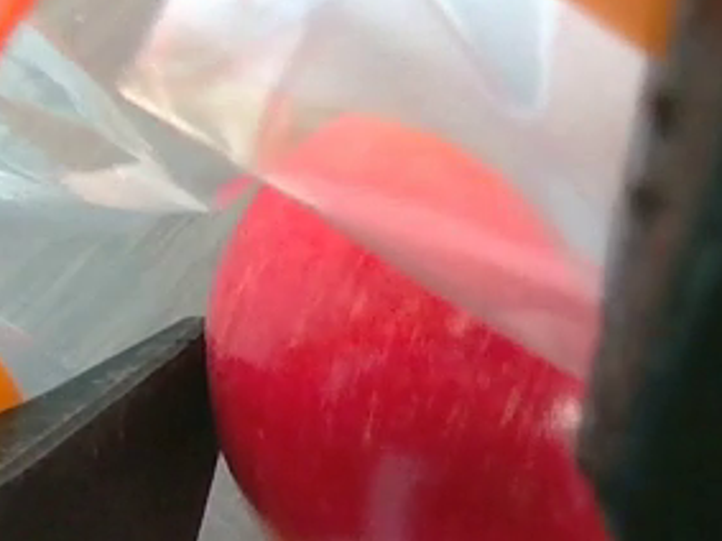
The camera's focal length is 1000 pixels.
**Question:** Give me the direct distance from the surface at <19, 491> to the surface at <121, 493>. Give it in cm. Round it.
**Answer:** It comes to 2 centimetres.

**Question:** The surface at <98, 429> — depth? Give it in cm. Round it.
**Answer:** The surface at <98, 429> sits about 11 centimetres away.

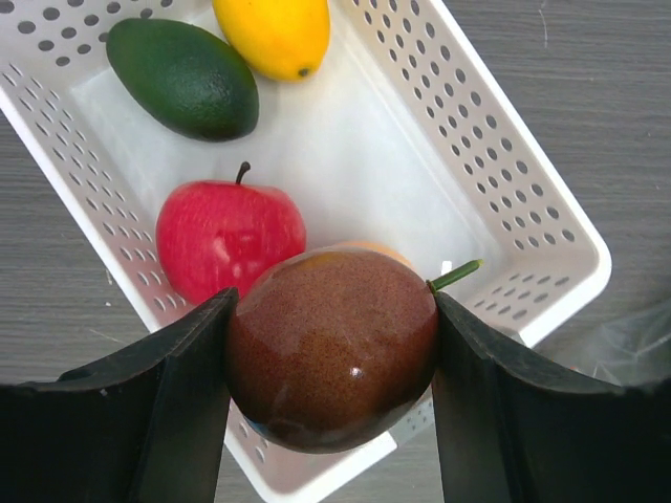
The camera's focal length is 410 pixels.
**Question:** Give me the direct distance from the surface at <340, 114> to the surface at <455, 460>. Give it in cm. Round it.
**Answer:** It comes to 23 centimetres.

**Question:** The surface at <628, 198> — depth? Give it in cm. Round it.
**Answer:** The surface at <628, 198> sits about 30 centimetres away.

